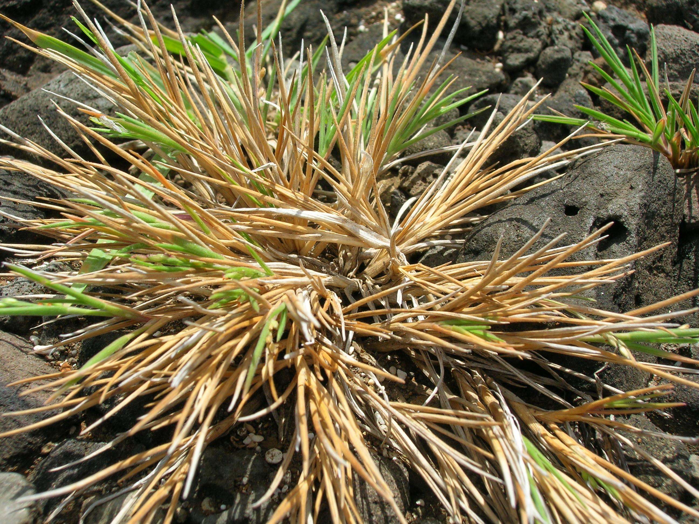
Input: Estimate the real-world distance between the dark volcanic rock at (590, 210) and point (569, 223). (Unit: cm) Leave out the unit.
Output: 1.1
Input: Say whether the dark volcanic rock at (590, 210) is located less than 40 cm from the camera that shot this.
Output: Yes.
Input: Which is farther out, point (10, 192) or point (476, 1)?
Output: point (476, 1)
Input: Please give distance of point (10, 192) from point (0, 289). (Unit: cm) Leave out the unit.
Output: 5.0
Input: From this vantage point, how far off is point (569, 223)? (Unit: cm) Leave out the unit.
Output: 26.4
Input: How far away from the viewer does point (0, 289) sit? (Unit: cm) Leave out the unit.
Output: 26.7
